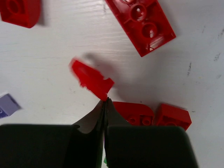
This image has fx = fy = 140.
the small red lego seen at (91, 79) grip opening: 0.8 in
the small red lego seen at (91, 79) long side: 1.7 in
